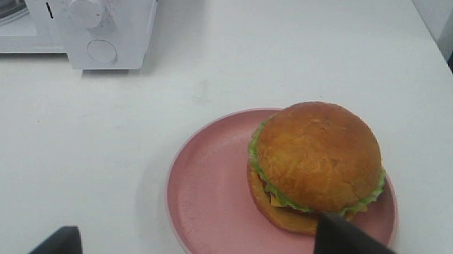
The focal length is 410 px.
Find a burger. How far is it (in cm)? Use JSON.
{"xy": [314, 167], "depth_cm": 32.4}
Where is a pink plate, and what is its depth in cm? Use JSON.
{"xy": [208, 208], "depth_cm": 40.8}
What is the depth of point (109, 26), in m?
0.48
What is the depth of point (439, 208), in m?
0.40
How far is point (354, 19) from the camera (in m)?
0.61
